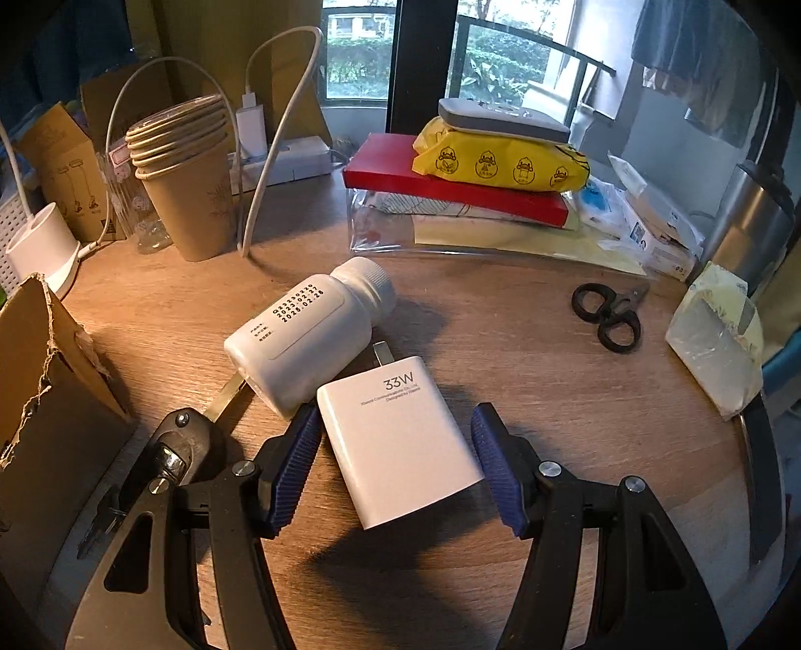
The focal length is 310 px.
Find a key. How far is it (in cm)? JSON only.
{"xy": [190, 440], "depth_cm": 10.2}
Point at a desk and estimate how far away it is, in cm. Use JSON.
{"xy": [501, 350], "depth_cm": 15.9}
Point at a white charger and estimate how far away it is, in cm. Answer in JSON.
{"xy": [401, 440], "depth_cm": 10.1}
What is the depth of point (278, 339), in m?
0.107
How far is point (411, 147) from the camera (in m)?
0.243
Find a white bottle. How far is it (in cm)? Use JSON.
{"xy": [305, 335], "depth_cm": 11.1}
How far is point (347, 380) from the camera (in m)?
0.114
